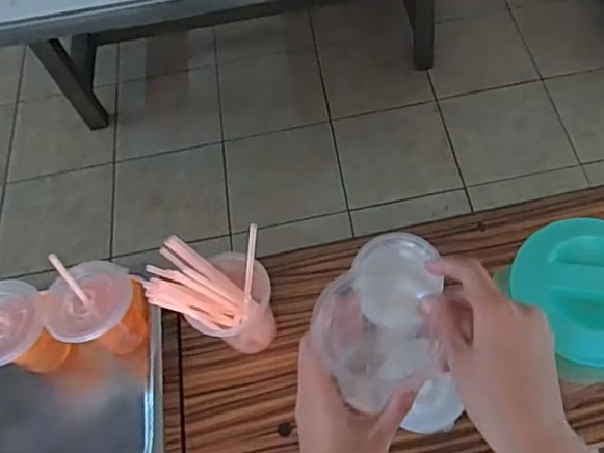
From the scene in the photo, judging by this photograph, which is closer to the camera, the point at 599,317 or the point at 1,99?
the point at 599,317

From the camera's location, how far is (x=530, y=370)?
31.3 centimetres

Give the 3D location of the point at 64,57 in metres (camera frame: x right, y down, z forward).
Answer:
(-0.586, -0.424, 1.562)

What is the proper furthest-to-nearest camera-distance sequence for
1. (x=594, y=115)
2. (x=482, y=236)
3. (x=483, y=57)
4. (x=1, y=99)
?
(x=1, y=99) → (x=483, y=57) → (x=594, y=115) → (x=482, y=236)

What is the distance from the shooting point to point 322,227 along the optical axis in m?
1.44

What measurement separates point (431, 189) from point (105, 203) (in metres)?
0.83

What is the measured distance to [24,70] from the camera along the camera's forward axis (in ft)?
6.06

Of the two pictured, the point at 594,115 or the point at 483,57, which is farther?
the point at 483,57

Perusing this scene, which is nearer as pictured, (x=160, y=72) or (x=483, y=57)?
(x=483, y=57)

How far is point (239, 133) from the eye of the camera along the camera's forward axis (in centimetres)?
163.9

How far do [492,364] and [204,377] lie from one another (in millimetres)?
458

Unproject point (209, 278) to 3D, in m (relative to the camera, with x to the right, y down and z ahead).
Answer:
(-0.092, 0.054, 0.620)

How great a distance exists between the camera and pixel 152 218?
154.3 centimetres

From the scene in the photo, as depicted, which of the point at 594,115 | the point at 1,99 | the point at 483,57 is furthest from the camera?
the point at 1,99

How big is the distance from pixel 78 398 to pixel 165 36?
1.34 m

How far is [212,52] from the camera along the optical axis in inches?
70.57

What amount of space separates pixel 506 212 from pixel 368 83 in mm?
988

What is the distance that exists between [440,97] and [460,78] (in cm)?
7.9

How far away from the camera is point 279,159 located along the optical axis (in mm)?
1580

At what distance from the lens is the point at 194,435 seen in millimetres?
672

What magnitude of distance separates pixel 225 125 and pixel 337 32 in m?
0.44

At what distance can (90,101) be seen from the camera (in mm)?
1652

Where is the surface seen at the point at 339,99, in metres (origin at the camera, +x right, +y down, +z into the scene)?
(0.108, -0.351, 1.633)
